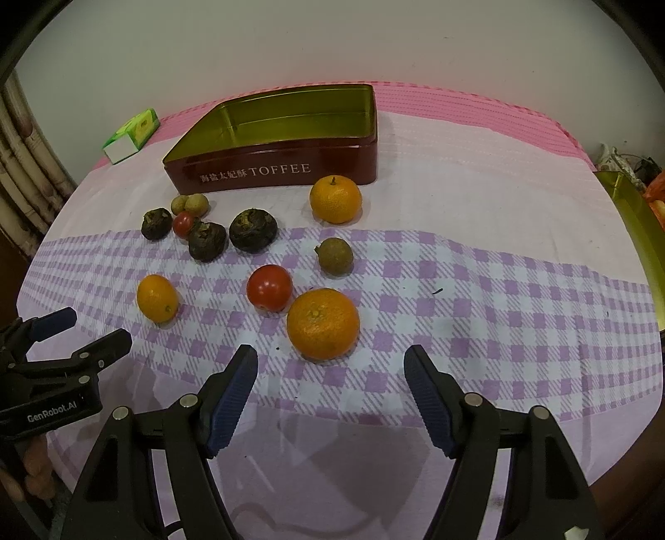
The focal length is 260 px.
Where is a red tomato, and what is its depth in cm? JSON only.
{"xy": [269, 285], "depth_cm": 15.4}
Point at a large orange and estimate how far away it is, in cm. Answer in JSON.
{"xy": [322, 319], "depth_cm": 13.3}
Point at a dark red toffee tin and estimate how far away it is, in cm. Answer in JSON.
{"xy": [271, 121], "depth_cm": 32.3}
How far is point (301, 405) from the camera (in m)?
0.138
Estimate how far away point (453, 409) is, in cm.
6.8
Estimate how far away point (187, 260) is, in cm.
20.5
